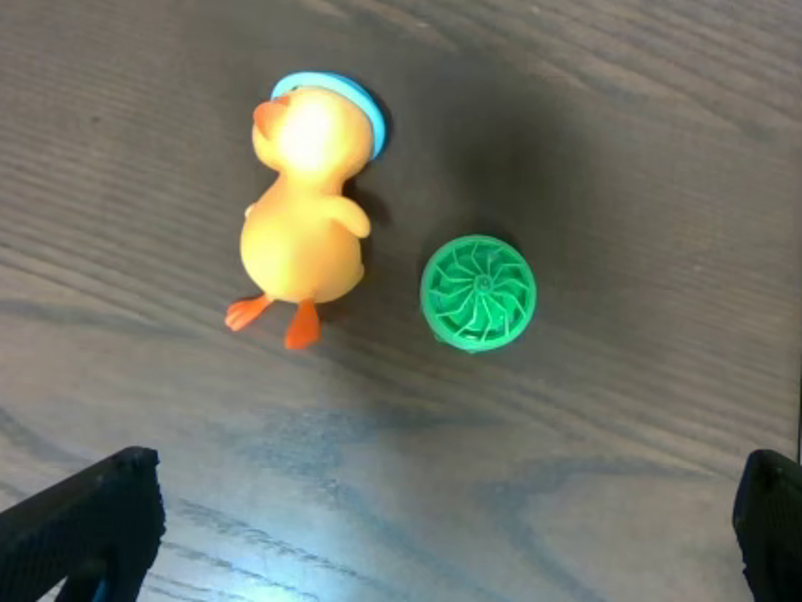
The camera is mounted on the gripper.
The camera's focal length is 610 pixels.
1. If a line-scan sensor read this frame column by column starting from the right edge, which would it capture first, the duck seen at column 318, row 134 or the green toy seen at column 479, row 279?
the green toy
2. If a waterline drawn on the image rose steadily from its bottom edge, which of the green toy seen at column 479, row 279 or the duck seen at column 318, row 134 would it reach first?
the green toy
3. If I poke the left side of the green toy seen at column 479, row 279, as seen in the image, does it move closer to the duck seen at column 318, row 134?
no
